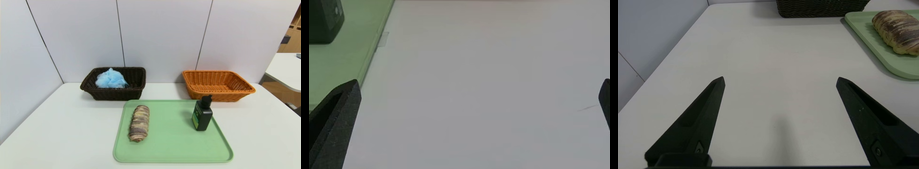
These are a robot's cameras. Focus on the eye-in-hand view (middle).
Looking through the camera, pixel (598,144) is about 0.241 m away.
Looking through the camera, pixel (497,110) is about 0.269 m away.
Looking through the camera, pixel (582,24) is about 0.385 m away.
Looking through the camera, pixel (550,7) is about 0.421 m away.
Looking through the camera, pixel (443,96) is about 0.281 m away.
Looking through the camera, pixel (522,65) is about 0.320 m away.
